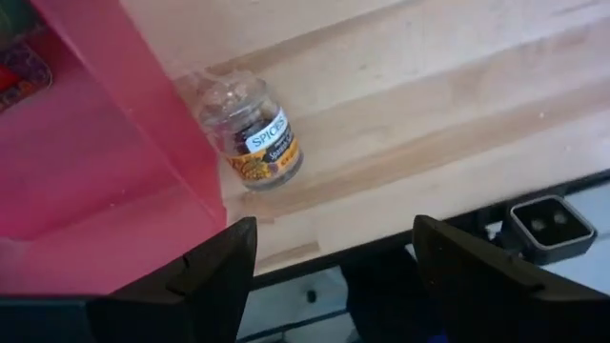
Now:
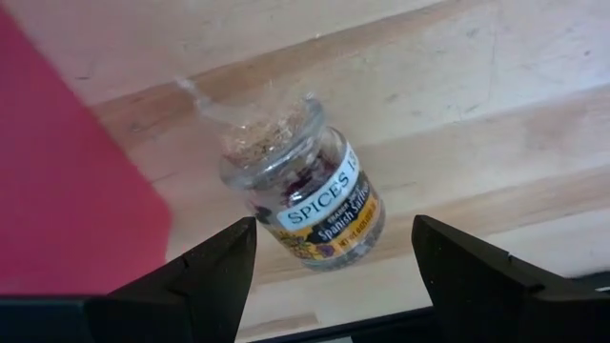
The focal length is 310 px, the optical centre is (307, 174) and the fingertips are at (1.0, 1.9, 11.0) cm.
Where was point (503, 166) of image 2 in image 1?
[439, 112]
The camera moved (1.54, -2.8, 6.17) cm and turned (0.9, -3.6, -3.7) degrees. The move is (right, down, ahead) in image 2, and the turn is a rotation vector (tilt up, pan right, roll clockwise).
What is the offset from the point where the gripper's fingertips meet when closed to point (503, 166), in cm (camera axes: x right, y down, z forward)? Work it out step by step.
In image 1: (439, 112)
Lens distortion: small
Without the rotation = (439, 112) rotated by (-0.9, 3.6, 3.7) degrees = (466, 125)
Shift in y = 125 − 166 = -41 px
Pixels from centre = 125 − 174 = -49 px
Depth = (focal length × move down − pixels from centre × move ahead) ÷ shift = (310 × (-2.8) − (-49) × 6.17) ÷ (-41) = (-868 − (-302.33)) ÷ (-41) = -565.67 ÷ (-41) = 13.8 cm
Right of the camera = (x − centre x) × depth ÷ focal length = (503 − 307) × 13.8 ÷ 310 = 8.7 cm
Down from the camera = (y − centre y) × depth ÷ focal length = (166 − 174) × 13.8 ÷ 310 = -0.4 cm
Offset = (right, down, depth) − fingertips = (8.7, -0.4, 13.8) − (1.0, 1.9, 11.0) = (7.7, -2.3, 2.8) cm
Would the fingertips close on that exact spot? no
